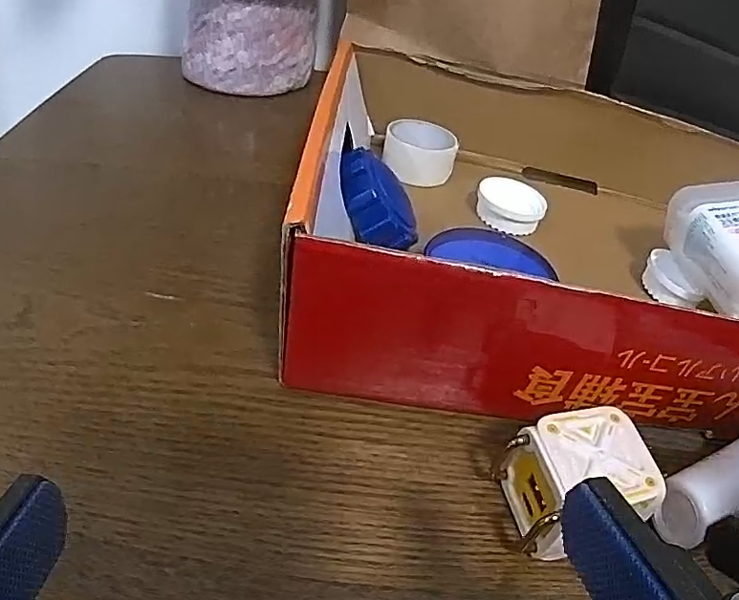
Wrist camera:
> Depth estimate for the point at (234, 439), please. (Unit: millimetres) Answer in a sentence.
The z-distance from the camera to the point at (234, 439) is 194 millimetres.
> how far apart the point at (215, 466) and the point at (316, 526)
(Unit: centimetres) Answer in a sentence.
The real-world distance between the point at (215, 466) and the point at (316, 526) is approximately 3.9 centimetres.
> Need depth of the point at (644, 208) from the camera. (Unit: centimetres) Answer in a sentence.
From the lens, the point at (644, 208) is about 39.0 centimetres away.
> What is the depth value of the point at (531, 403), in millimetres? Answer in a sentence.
From the viewpoint of this photo, the point at (531, 403) is 212 millimetres away.
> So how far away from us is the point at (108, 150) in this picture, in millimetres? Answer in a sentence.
Looking through the camera, the point at (108, 150) is about 333 millimetres away.
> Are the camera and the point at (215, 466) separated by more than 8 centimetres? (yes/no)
yes
